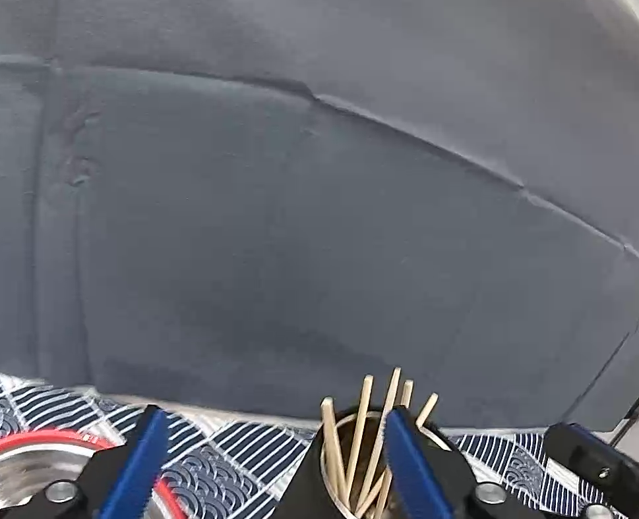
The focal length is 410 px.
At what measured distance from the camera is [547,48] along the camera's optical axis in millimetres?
292

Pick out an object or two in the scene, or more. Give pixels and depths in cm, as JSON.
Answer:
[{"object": "tabletop", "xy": [249, 461], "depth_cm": 35.2}]

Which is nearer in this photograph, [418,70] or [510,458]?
[418,70]

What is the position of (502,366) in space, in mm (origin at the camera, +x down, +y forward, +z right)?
(125, 453, 230)

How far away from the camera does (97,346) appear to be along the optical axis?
1.078ft

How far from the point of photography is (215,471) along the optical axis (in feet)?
1.067

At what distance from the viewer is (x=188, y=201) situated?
29.2 centimetres

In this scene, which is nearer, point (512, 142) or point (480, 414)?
point (512, 142)

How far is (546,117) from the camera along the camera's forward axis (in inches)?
12.64

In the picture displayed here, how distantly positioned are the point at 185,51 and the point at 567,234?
0.400m

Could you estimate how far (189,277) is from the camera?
32.0 centimetres

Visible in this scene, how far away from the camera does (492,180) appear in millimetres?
336

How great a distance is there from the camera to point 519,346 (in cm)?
44.2

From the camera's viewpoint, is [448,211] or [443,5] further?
[448,211]

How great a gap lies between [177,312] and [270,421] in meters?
0.166

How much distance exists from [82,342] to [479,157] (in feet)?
1.295

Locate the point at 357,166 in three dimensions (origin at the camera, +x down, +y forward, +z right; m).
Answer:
(-0.072, 0.308, 0.030)

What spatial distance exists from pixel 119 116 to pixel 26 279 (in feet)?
0.550
